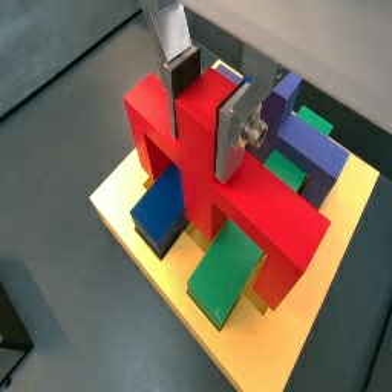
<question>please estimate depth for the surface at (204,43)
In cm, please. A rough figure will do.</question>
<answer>About 44cm.</answer>
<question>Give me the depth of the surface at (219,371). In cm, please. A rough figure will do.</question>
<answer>About 24cm.</answer>
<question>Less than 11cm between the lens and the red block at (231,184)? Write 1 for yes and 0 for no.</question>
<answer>0</answer>
